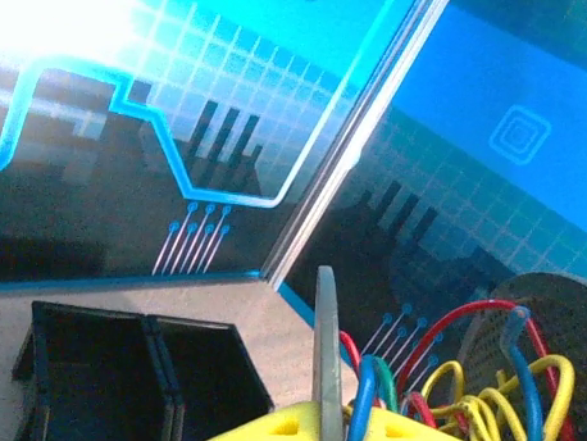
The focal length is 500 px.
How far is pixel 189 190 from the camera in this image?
0.780 m

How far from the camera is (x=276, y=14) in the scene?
0.697m

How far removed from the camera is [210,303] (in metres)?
0.828

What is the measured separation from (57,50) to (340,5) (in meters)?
0.409

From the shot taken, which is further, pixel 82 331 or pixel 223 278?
pixel 223 278

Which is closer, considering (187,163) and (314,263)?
(187,163)

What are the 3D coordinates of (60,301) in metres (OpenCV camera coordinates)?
(-0.303, 0.107, 0.668)

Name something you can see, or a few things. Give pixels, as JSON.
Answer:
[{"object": "cables", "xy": [497, 399]}]

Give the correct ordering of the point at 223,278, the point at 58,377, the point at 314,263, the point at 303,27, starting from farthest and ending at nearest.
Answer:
1. the point at 314,263
2. the point at 223,278
3. the point at 303,27
4. the point at 58,377

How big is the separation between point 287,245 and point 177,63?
0.454m

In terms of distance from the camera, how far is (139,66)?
24.10 inches

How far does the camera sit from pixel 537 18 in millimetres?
756

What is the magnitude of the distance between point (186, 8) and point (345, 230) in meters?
0.497

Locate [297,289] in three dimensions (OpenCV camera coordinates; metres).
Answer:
(0.010, 0.141, 1.022)

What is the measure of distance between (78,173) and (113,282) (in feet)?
0.637

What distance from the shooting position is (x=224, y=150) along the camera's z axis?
781mm

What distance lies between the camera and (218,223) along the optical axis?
2.848 ft

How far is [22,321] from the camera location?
1.963 feet
